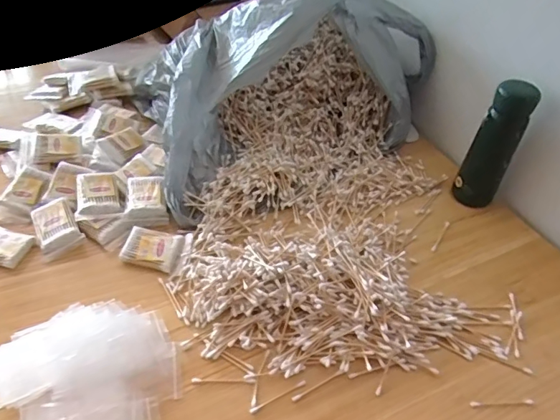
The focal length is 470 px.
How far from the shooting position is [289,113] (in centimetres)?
82.2

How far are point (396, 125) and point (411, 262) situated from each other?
26.1 centimetres

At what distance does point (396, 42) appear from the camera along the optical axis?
0.79m

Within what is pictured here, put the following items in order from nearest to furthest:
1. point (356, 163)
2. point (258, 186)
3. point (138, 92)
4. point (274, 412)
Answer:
point (274, 412) < point (258, 186) < point (356, 163) < point (138, 92)

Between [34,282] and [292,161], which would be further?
[292,161]

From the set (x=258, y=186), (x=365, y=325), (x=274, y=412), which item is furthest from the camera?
(x=258, y=186)

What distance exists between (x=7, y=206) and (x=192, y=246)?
0.930 feet

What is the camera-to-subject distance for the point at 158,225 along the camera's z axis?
672 millimetres

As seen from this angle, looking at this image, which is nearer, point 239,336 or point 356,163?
point 239,336

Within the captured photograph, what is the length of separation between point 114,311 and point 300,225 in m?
0.28

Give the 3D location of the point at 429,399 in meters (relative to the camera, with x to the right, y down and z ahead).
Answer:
(0.161, 0.204, 0.500)

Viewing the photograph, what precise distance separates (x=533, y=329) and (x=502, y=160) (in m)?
0.23

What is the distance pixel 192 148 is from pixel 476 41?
462 mm

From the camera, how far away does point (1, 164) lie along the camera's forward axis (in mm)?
733

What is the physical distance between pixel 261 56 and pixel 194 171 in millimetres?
218

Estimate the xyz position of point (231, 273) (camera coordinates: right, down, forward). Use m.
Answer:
(-0.057, 0.075, 0.549)

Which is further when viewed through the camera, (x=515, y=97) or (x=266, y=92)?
(x=266, y=92)

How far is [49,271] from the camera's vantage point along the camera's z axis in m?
0.61

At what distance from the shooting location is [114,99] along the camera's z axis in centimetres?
86.9

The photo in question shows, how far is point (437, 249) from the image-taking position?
654 millimetres

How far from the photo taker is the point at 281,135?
0.79 metres

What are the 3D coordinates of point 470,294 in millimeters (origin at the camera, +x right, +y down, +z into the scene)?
(244, 109, 605)

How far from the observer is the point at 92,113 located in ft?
2.63
